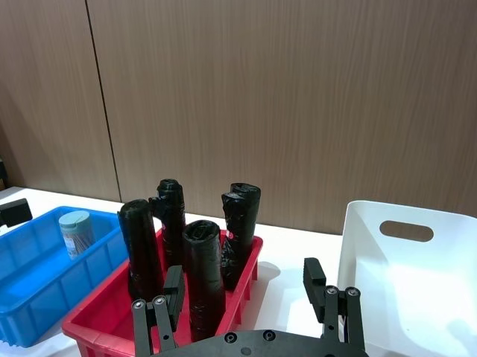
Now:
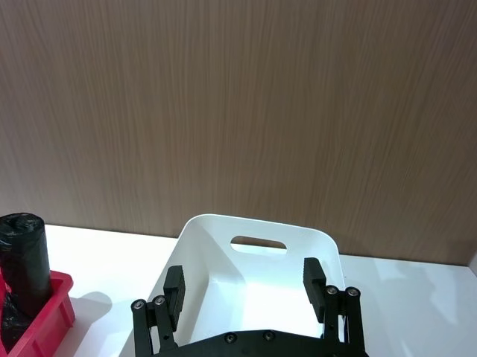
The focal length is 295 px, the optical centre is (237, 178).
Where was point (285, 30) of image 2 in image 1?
[431, 56]
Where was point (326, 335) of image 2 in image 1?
on the gripper
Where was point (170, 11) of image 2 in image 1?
[339, 50]
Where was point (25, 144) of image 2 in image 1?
[211, 151]
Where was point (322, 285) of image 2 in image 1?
on the gripper
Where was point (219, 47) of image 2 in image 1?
[375, 72]
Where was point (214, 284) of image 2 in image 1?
[361, 264]
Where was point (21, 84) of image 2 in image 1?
[220, 107]
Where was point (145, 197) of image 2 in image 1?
[296, 194]
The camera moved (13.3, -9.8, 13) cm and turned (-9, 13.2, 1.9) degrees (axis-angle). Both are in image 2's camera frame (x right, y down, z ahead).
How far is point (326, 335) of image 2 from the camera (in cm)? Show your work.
Match in image 1: it moves with the camera, so can't triangulate
Depth ≈ 12.0 cm
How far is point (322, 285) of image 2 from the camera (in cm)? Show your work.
Match in image 1: it moves with the camera, so can't triangulate
Depth ≈ 14.5 cm
